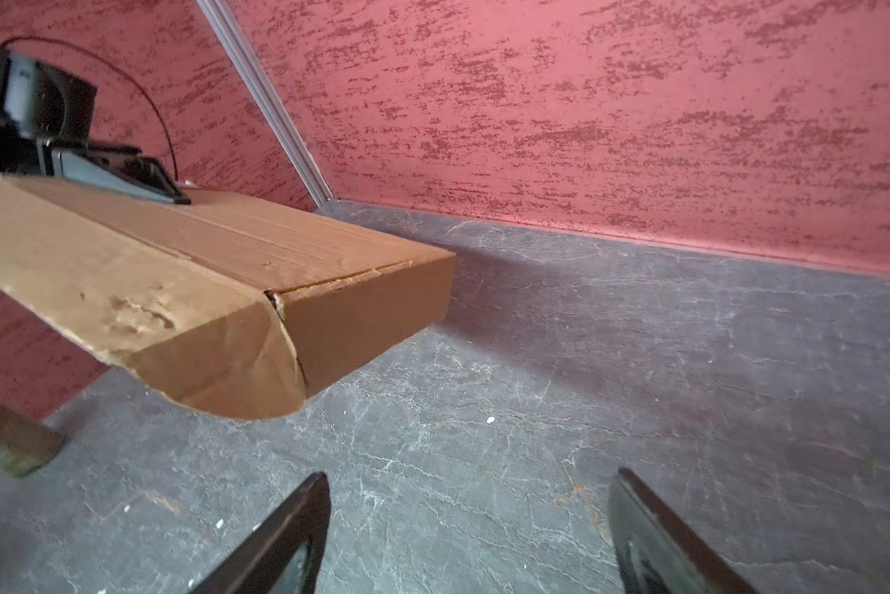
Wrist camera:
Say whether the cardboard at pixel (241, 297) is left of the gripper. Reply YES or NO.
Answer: YES
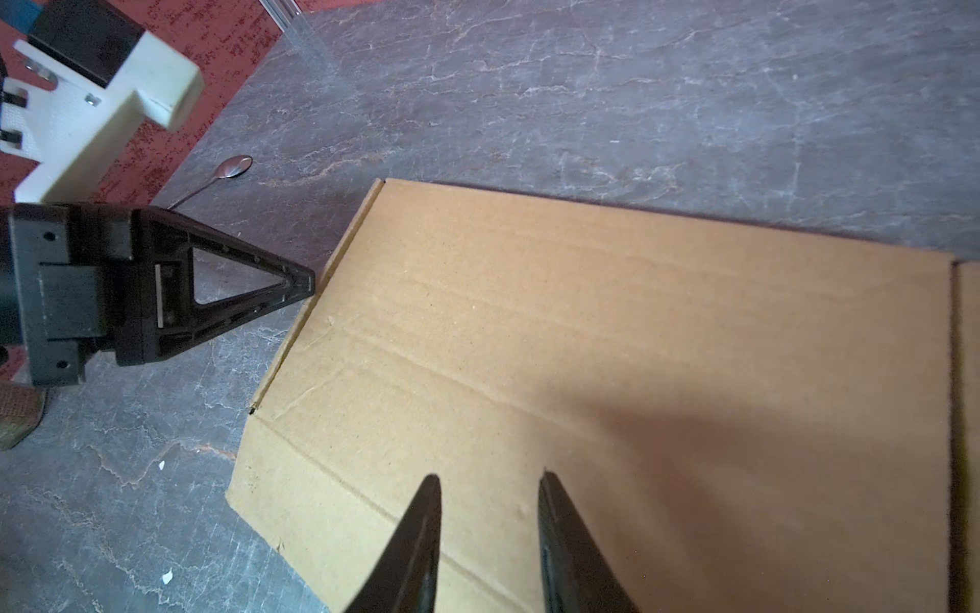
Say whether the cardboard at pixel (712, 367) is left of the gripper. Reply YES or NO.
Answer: NO
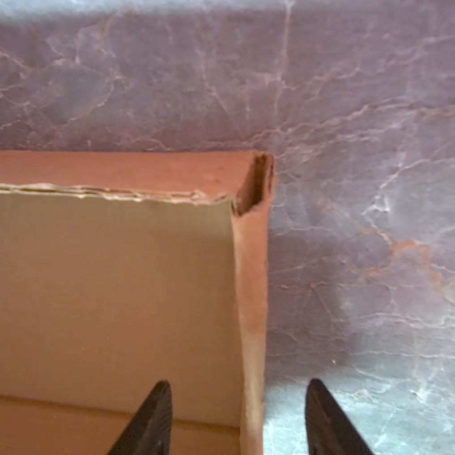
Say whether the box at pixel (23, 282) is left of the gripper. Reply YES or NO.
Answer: YES
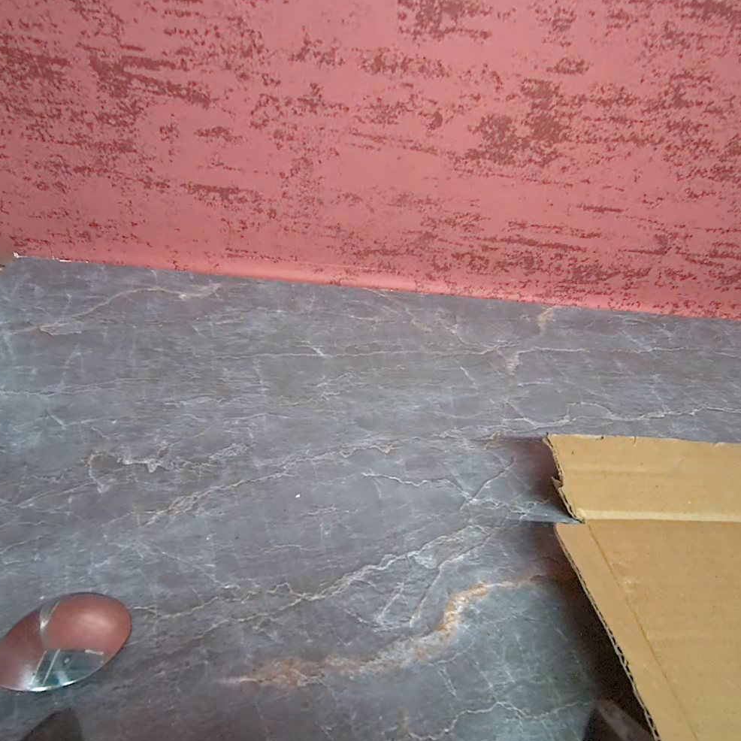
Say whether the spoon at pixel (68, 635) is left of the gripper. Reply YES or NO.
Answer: YES
